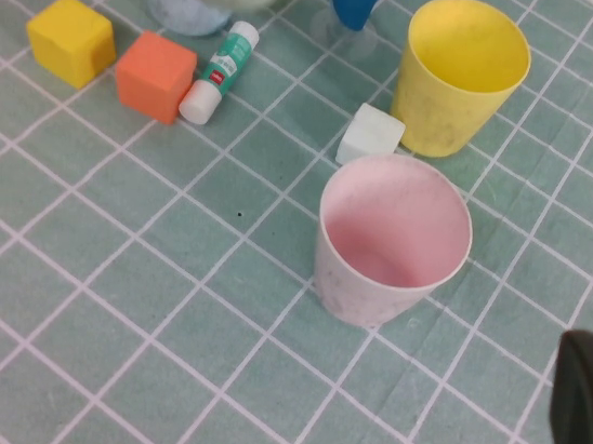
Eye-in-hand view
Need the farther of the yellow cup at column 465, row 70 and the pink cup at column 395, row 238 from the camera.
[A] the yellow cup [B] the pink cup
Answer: [A]
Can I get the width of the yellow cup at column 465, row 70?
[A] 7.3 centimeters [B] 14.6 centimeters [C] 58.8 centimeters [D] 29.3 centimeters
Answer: [A]
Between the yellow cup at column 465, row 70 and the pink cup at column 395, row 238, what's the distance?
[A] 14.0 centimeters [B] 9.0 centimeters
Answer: [A]
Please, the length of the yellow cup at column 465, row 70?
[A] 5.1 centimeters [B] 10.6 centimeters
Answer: [B]
